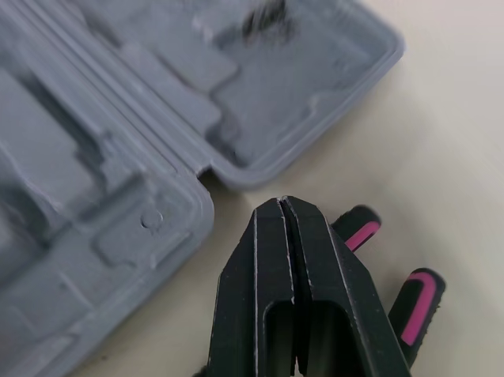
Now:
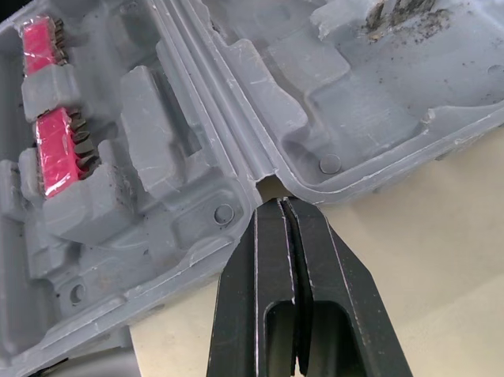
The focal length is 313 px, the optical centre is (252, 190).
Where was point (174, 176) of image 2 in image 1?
moved
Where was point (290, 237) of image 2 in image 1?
on the gripper
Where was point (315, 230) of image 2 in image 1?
on the gripper
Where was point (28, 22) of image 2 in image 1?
out of view
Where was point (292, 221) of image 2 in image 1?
on the gripper
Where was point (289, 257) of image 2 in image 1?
on the gripper
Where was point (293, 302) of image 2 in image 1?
on the gripper
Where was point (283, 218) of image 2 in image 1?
on the gripper
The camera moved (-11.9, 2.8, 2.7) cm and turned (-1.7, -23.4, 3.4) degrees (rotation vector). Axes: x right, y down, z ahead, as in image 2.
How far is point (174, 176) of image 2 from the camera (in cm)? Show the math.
In image 1: it moved, so can't triangulate
Estimated depth ~ 11.3 cm
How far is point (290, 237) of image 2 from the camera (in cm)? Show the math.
In image 1: it moves with the camera, so can't triangulate
Estimated depth ~ 7.3 cm
